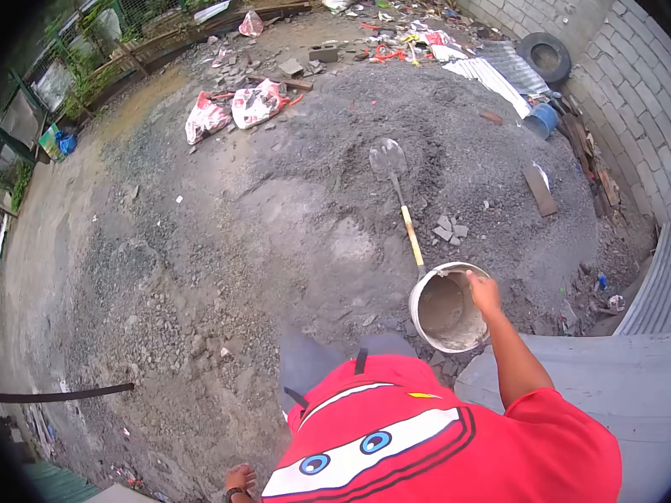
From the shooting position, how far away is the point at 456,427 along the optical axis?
20.3cm

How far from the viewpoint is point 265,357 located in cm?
136.1

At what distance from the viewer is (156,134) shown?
5.602 ft

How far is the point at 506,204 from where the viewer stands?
146.9 cm

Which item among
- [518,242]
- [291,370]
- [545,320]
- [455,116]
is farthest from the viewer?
[455,116]

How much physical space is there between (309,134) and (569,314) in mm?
2265

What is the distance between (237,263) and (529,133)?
243.6cm

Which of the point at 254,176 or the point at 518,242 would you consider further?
the point at 254,176

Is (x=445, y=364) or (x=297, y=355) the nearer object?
(x=297, y=355)

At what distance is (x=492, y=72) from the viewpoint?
1.66 m

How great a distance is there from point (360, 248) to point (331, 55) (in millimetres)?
1777

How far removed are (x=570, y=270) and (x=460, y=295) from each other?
1158mm

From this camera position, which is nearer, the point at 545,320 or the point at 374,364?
the point at 374,364

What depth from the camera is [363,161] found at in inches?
61.83

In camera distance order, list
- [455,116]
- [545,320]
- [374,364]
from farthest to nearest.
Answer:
[455,116] > [545,320] > [374,364]

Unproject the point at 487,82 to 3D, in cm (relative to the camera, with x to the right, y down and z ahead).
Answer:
(142.8, -164.0, 174.6)

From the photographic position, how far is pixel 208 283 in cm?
147.6

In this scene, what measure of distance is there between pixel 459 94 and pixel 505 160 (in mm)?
646

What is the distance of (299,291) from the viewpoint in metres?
1.48

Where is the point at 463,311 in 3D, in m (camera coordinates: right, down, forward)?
(0.569, 0.272, 1.029)

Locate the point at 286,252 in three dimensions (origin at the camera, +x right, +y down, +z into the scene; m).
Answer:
(-0.300, 0.007, 1.563)

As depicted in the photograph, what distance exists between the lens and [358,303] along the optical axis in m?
1.43

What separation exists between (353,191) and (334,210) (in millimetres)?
170
